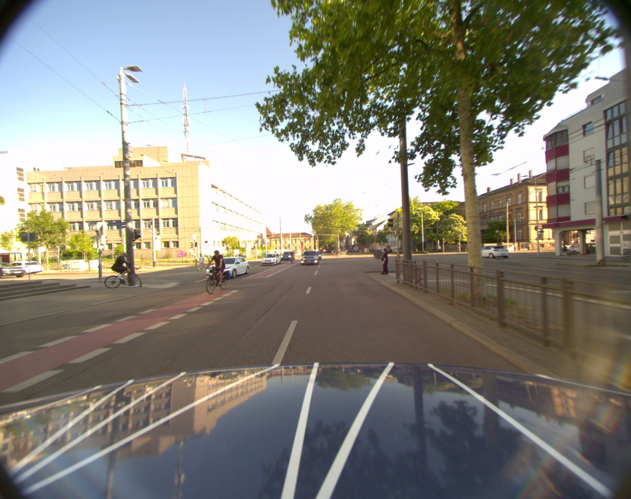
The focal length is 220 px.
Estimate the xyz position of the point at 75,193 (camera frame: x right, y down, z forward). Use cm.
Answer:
(-5546, -1341, 5103)

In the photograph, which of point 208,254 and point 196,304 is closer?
point 196,304

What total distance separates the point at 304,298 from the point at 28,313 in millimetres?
9178

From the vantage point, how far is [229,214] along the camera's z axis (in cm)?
6656

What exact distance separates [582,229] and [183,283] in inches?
1532

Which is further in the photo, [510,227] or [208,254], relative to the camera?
[510,227]

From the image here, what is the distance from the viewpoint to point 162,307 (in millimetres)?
7631

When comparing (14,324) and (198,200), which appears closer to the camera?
(14,324)

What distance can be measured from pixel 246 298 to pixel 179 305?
7.28ft

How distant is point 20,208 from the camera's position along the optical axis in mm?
49894

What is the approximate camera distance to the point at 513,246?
49.9 metres

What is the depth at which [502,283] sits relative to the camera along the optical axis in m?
10.8

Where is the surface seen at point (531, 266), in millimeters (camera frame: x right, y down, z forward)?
(17886, 1235, 18458)

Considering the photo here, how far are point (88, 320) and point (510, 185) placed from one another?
85367 millimetres

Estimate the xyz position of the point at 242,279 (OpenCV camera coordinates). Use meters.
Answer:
(-4.98, 1.83, 14.91)

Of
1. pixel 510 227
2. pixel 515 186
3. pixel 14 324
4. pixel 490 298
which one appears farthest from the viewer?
pixel 515 186

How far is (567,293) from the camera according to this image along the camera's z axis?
8.16m

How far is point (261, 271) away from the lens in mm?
19716

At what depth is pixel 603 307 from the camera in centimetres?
636

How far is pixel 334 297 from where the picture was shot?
28.6 ft

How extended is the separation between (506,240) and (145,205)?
274 ft

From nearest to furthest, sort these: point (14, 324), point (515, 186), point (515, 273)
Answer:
point (14, 324)
point (515, 273)
point (515, 186)

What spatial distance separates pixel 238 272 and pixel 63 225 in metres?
28.4
